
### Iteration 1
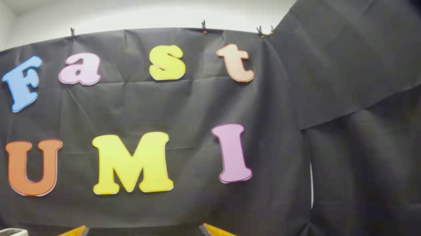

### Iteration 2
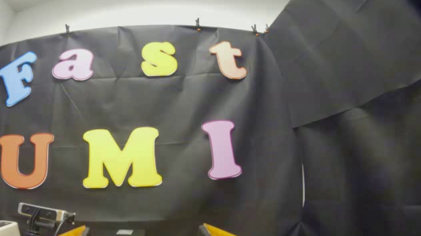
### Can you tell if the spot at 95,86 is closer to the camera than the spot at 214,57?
Yes.

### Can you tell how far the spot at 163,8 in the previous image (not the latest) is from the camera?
62.2 inches.

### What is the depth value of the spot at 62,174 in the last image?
29.6 inches.

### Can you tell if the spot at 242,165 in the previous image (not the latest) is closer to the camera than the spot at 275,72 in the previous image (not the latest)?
Yes.

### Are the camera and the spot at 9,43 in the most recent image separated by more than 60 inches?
No.

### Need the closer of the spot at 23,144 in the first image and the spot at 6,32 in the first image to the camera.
The spot at 23,144 in the first image.

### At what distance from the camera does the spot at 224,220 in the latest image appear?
35.2 inches.

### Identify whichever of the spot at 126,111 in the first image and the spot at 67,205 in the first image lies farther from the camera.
The spot at 126,111 in the first image.

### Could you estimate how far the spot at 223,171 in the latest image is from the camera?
38.1 inches.

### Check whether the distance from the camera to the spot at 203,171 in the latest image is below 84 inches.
Yes.

